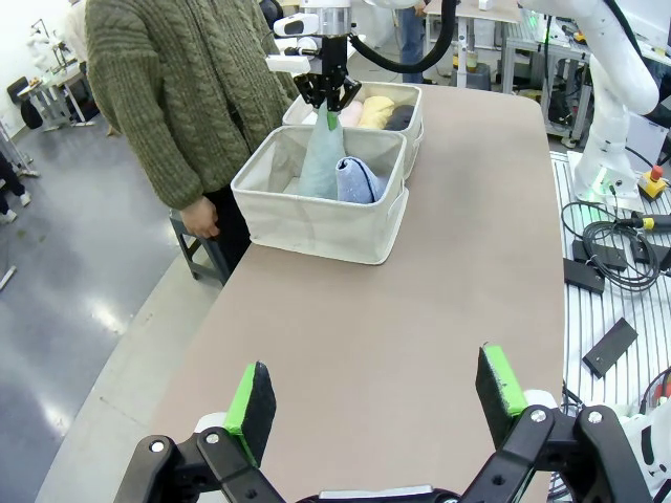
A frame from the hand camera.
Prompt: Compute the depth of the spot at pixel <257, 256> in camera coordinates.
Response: The spot at pixel <257, 256> sits about 28 inches away.

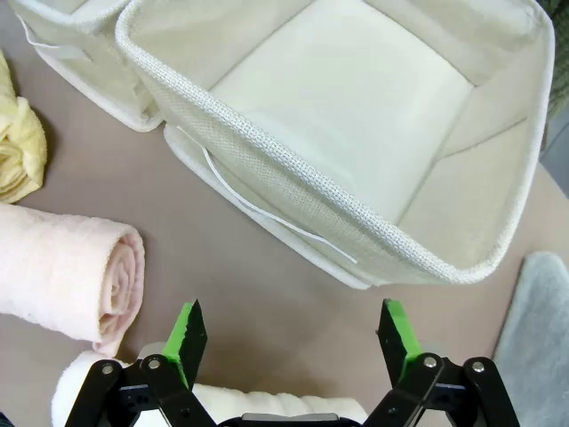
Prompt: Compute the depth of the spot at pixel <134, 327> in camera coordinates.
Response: The spot at pixel <134, 327> sits about 9 inches away.

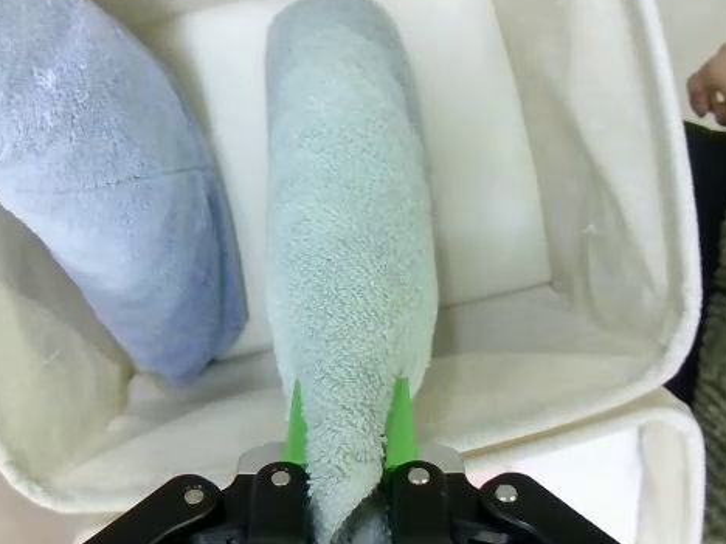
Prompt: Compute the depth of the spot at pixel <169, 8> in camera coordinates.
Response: The spot at pixel <169, 8> sits about 10 inches away.

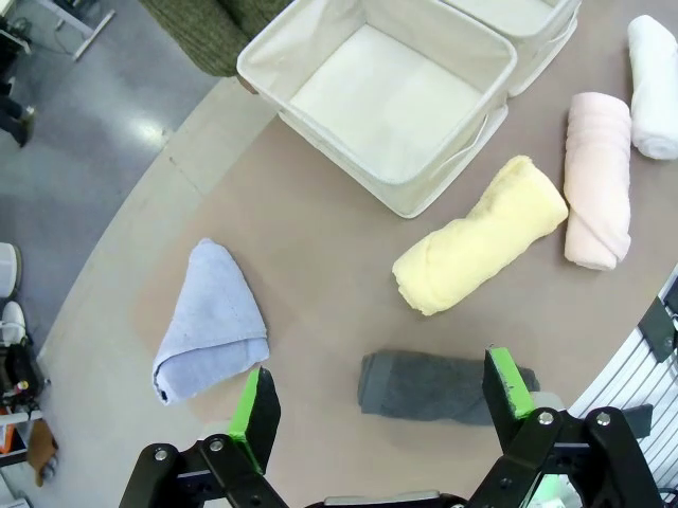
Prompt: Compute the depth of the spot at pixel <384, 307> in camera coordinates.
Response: The spot at pixel <384, 307> sits about 19 inches away.

